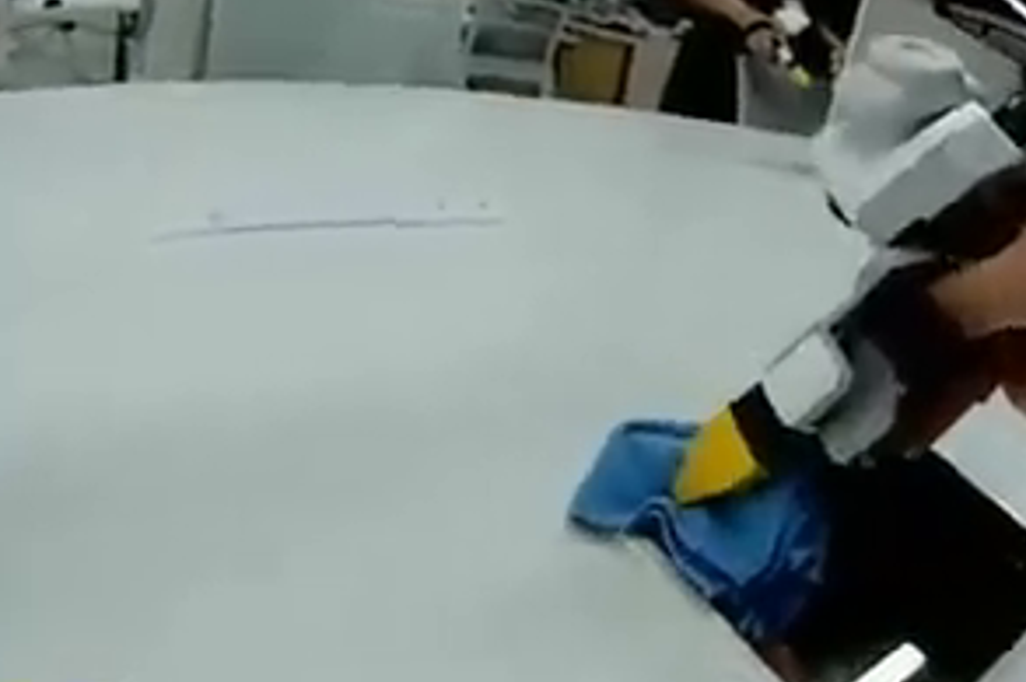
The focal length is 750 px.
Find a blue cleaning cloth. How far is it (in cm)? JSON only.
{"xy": [754, 547], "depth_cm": 27.5}
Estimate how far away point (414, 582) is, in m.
0.27
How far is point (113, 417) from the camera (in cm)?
31.1
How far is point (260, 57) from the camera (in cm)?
109.8
